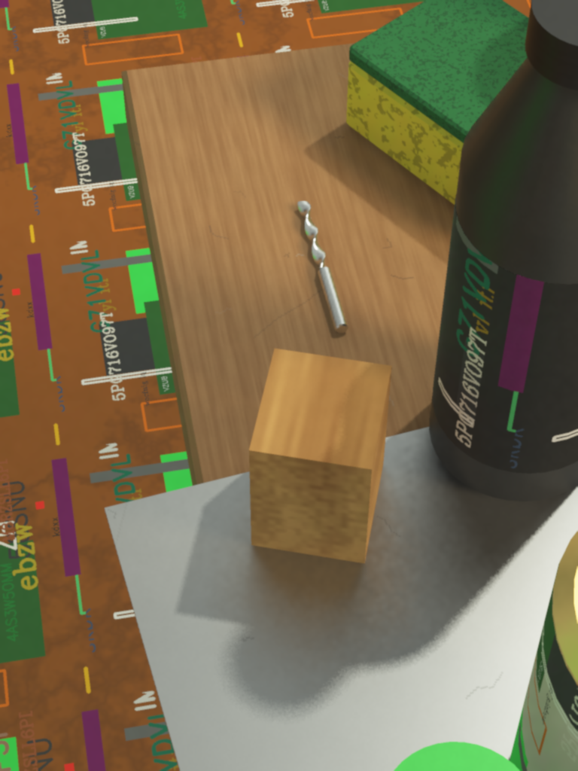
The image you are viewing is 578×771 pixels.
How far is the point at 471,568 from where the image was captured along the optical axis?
490 mm

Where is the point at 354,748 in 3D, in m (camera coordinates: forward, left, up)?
(0.454, -0.018, -0.099)

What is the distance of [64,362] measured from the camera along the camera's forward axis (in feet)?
4.311

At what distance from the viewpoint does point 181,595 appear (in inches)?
19.05

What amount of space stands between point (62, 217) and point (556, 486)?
96.6 centimetres

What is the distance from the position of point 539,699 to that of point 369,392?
11.9 cm

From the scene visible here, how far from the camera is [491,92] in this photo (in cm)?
56.6

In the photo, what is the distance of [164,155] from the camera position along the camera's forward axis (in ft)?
1.965

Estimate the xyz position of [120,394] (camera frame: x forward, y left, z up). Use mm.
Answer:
(1294, 132, -7)

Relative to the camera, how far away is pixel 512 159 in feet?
1.346

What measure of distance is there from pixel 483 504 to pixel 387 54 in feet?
0.558

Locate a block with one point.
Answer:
(318, 455)

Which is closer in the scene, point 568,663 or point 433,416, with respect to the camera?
point 568,663

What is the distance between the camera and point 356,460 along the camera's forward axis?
45.5 cm

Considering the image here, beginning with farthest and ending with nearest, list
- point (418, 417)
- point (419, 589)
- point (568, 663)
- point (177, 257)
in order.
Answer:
point (177, 257) → point (418, 417) → point (419, 589) → point (568, 663)

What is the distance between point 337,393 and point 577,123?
11.1 centimetres

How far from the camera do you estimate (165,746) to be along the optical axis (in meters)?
1.112

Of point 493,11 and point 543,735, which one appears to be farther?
point 493,11
